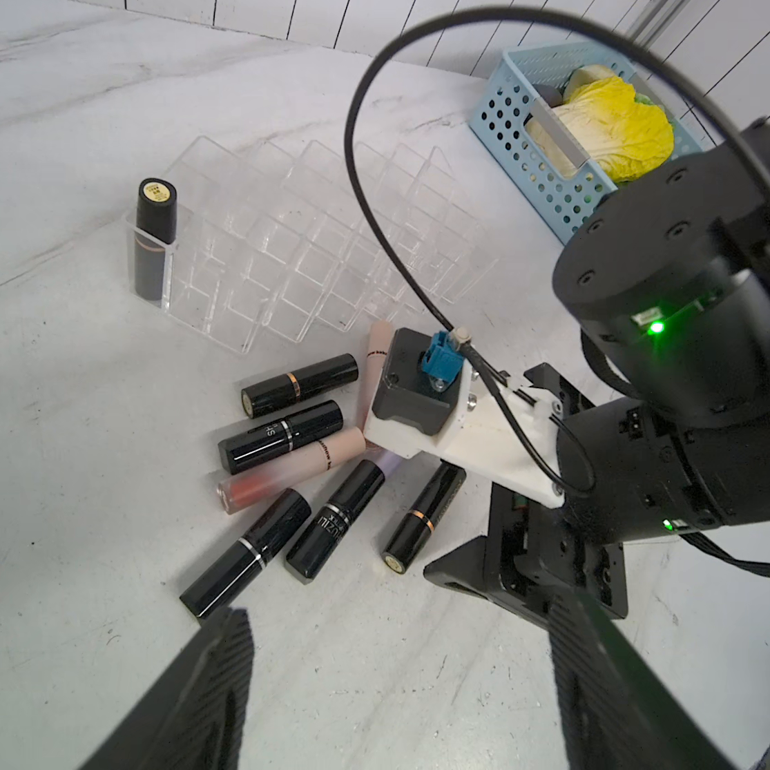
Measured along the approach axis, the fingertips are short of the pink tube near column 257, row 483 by 0.143 m.
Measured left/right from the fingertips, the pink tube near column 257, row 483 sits 0.066 m to the left.
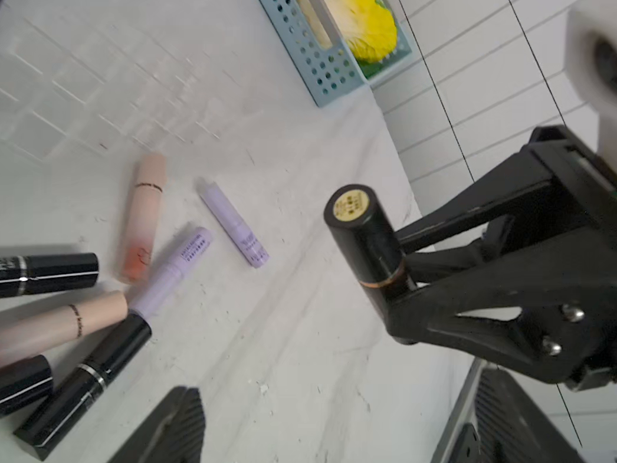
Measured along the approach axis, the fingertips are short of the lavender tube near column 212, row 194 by 0.234 m.
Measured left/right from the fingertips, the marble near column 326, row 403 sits 0.009 m to the right.
